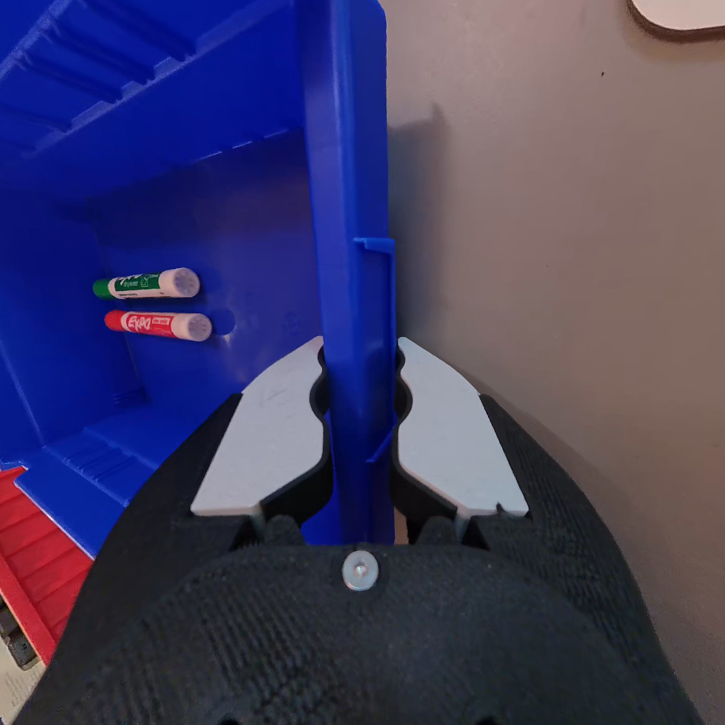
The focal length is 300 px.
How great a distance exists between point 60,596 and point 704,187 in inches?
23.45

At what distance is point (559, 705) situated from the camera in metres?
0.04

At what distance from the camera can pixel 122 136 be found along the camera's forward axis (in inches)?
5.87

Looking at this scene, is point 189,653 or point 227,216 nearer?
point 189,653

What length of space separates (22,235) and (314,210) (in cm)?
26.5

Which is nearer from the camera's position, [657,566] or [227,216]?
[657,566]

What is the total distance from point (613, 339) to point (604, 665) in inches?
3.89

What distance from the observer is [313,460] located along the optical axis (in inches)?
2.87

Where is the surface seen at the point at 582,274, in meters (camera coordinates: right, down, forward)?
(0.076, -0.031, 0.105)

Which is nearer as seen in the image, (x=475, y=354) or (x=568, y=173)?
(x=568, y=173)

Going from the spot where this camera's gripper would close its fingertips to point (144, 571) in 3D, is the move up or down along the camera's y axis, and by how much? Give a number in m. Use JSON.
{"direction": "down", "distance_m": 0.045}

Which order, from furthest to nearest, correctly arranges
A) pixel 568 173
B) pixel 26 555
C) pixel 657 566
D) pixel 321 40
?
pixel 26 555, pixel 657 566, pixel 568 173, pixel 321 40

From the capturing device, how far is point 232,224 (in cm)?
17.7

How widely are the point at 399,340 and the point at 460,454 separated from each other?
0.06 metres

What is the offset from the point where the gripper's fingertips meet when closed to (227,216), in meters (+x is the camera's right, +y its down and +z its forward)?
(-0.078, -0.076, 0.032)

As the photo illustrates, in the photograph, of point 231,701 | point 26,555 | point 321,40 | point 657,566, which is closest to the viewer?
point 231,701

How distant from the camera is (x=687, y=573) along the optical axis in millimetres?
116

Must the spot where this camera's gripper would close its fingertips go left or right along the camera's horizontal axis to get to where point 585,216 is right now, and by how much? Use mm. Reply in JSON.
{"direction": "right", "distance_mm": 74}

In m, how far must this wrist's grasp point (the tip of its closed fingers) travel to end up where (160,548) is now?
0.10

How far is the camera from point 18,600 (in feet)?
1.05

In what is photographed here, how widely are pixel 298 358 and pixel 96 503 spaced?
0.600 ft

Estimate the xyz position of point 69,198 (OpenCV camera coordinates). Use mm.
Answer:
(-225, -126, 234)

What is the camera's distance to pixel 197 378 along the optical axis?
0.792 ft

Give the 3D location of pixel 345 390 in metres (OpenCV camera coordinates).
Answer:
(-0.006, 0.010, 0.109)

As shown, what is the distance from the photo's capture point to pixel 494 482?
0.225ft

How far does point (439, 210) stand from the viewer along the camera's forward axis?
12.2 cm

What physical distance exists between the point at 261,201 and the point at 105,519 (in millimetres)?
200
